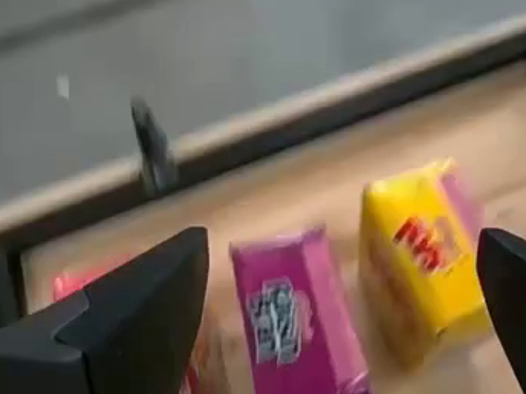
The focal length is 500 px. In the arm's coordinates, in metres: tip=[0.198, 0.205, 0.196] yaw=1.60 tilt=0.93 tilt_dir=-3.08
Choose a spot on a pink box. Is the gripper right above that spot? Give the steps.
Pink box: pixel (300, 322)
Going straight down, the gripper lands at: (344, 345)
Error right in the picture ≈ -0.016 m
Error up in the picture ≈ 0.007 m
Picture right, in the arm's axes = (cos(yaw), sin(yaw)) = (cos(1.60), sin(1.60)) = (-0.029, 1.000)
Picture up, in the arm's axes = (-sin(yaw), cos(yaw)) = (-1.000, -0.029)
Move = error right · picture right + error up · picture up = -0.016 · (-0.029, 1.000) + 0.007 · (-1.000, -0.029) = (-0.007, -0.016) m
Goal = tip + move = (0.198, 0.205) + (-0.007, -0.016) = (0.191, 0.189) m
Length of the move = √((-0.007)² + (-0.016)²) = 0.017 m
Lined up (within 0.02 m)? 0.017 < 0.02, so yes
